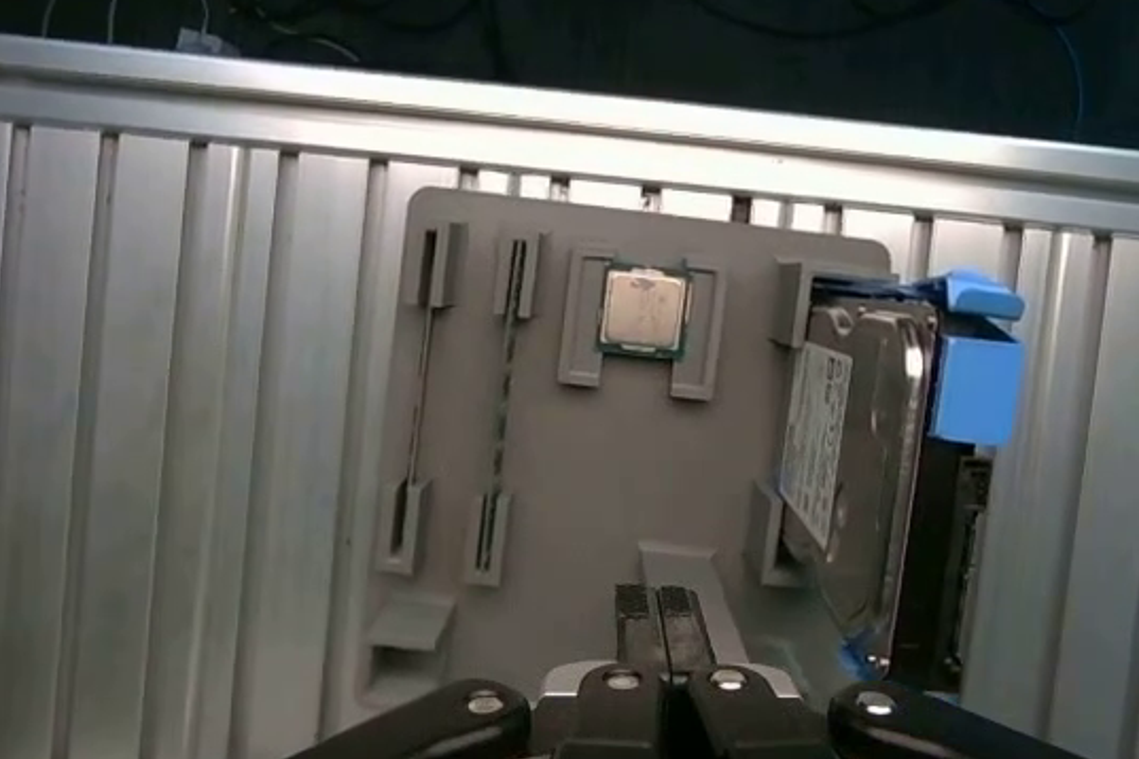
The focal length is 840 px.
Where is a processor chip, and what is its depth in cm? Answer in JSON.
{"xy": [643, 308], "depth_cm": 34.5}
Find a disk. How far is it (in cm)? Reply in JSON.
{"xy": [860, 439], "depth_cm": 24.5}
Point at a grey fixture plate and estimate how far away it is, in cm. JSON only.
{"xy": [561, 480], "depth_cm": 35.9}
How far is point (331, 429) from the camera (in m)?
0.366
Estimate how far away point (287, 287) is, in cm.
36.5
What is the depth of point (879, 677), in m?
0.218
